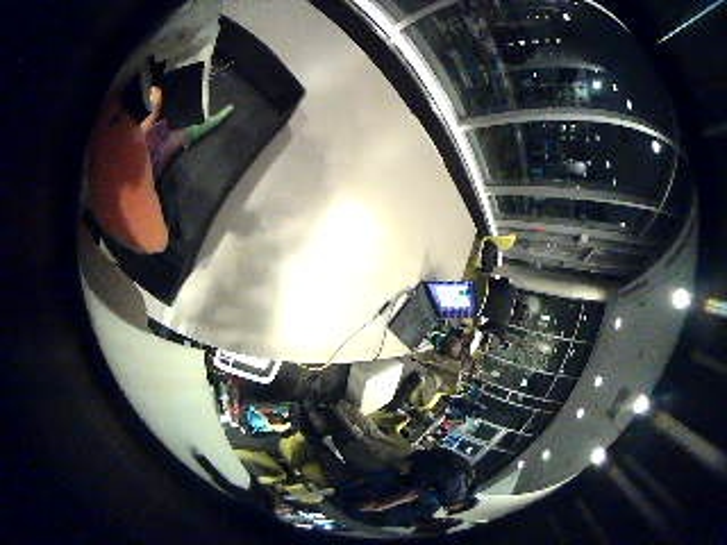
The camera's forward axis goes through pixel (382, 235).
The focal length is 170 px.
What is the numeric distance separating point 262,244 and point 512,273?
5.187m

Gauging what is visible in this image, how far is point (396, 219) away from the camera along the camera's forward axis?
1.970 ft

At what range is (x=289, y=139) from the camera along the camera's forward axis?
329 millimetres

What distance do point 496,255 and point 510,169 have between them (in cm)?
187.8

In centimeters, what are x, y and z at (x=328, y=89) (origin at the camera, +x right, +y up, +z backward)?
(-15.4, 37.2, -36.3)

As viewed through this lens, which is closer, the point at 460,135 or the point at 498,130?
the point at 460,135

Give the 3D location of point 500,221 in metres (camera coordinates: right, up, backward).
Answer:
(2.356, 0.123, -3.053)

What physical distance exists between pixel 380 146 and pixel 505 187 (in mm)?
2641

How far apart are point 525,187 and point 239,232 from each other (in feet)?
9.970

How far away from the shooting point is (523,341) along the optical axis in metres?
3.518

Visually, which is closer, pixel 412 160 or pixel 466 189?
pixel 412 160

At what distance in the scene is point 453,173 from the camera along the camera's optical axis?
257.3 centimetres

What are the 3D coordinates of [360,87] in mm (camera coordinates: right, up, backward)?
(-78, 430, -424)

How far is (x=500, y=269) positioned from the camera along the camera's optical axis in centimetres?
407.8

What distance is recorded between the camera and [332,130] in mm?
398

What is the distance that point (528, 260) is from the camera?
3.420 meters

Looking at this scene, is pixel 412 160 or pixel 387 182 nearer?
pixel 387 182

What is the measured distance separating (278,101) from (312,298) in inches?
18.80

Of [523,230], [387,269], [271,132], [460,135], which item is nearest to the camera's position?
[271,132]

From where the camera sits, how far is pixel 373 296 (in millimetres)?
564

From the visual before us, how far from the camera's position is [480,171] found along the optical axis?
2.280m

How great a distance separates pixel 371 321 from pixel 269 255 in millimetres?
416

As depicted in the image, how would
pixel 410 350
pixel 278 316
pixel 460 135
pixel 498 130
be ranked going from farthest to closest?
pixel 498 130 > pixel 460 135 > pixel 410 350 > pixel 278 316
